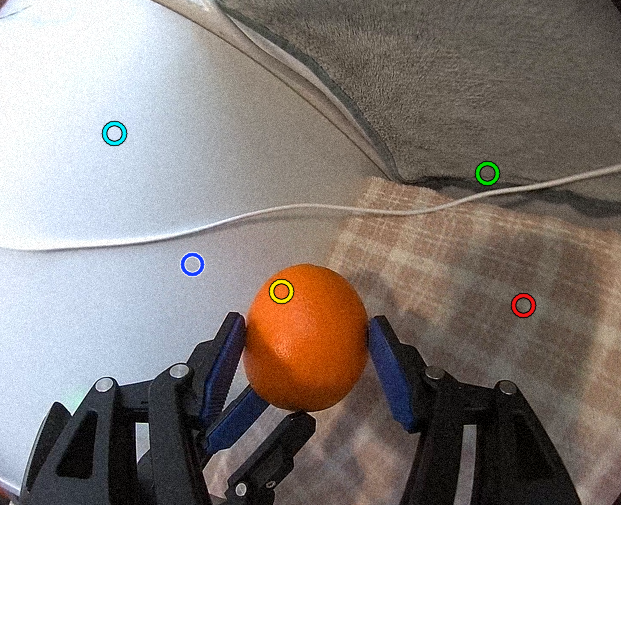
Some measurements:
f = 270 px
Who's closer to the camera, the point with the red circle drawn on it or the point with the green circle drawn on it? The point with the red circle drawn on it.
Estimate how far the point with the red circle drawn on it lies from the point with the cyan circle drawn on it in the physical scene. 9.6 in.
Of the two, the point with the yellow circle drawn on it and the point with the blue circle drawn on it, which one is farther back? The point with the blue circle drawn on it.
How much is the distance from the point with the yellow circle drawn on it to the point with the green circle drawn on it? 5.4 in.
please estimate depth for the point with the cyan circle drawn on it 4.5 in.
